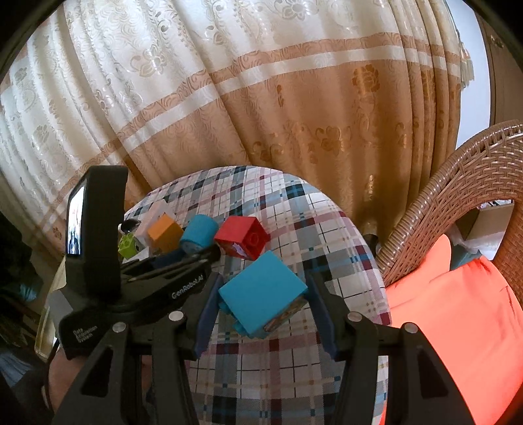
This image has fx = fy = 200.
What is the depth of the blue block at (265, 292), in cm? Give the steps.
Actual size: about 3.7 cm
Edge pixels: (235, 318), (292, 271)
Apparent size = sqrt((292 - 235)^2 + (318 - 271)^2) = 74 px
Distance from the camera = focal length * actual size / apparent size = 200 * 3.7 / 74 = 10.0 cm
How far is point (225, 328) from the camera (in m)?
0.15
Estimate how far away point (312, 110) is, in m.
0.41
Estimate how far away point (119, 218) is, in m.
0.10
